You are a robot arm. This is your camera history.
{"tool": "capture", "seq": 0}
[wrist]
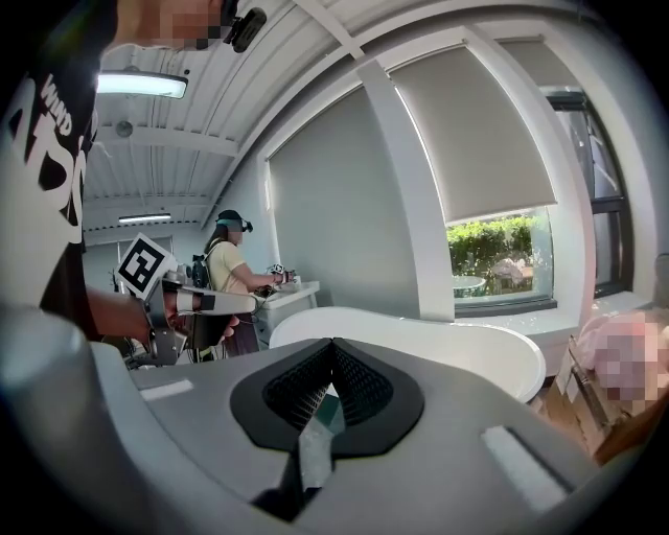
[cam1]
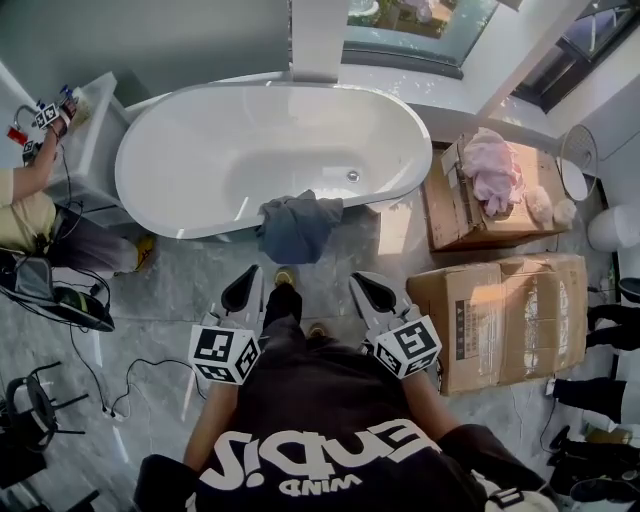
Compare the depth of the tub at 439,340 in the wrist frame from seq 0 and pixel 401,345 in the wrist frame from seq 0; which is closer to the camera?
The tub at 439,340 in the wrist frame from seq 0.

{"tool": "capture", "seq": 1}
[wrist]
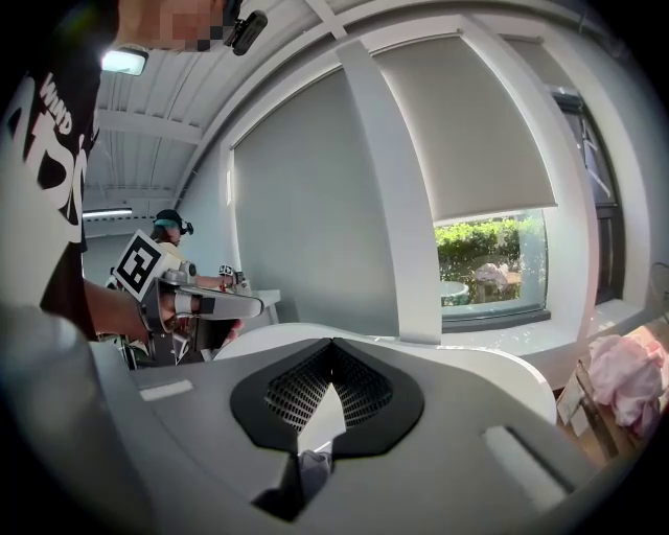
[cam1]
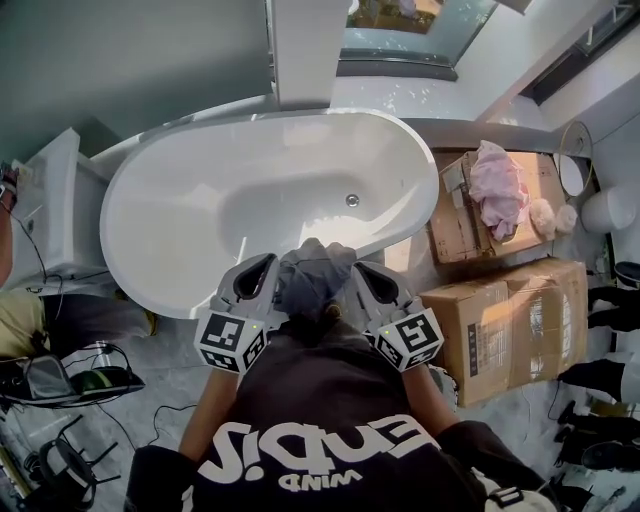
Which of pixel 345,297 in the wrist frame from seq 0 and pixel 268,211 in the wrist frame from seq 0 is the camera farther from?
Pixel 268,211 in the wrist frame from seq 0.

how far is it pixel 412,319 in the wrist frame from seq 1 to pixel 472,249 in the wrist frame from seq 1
0.586 m.

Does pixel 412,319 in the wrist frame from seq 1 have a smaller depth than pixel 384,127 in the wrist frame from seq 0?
Yes.

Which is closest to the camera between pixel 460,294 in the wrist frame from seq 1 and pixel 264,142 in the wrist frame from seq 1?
Pixel 460,294 in the wrist frame from seq 1.

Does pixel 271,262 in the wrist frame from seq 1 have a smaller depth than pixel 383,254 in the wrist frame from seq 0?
No.

